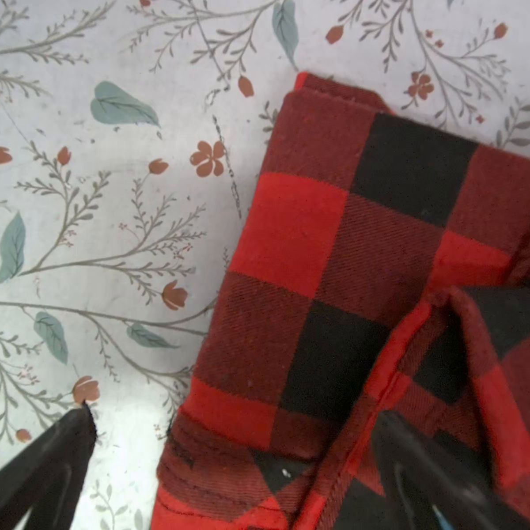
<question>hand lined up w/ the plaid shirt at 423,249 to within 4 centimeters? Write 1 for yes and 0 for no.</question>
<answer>0</answer>
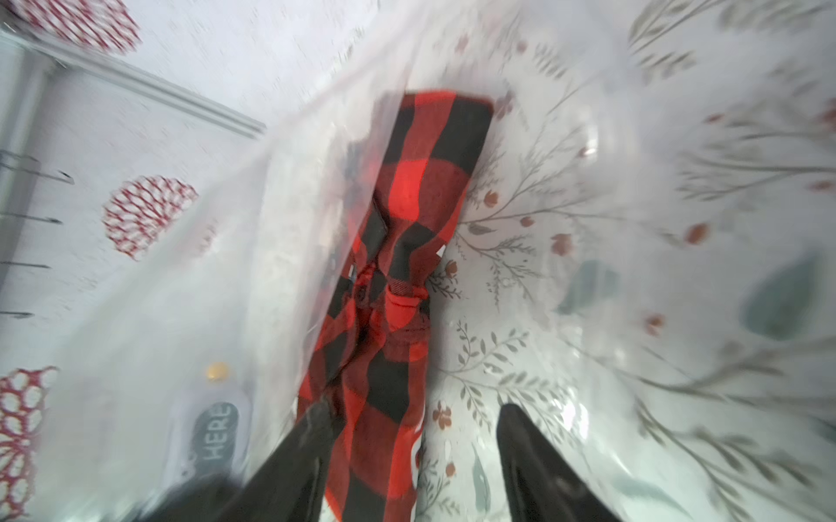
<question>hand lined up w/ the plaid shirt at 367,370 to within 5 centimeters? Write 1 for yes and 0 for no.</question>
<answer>0</answer>
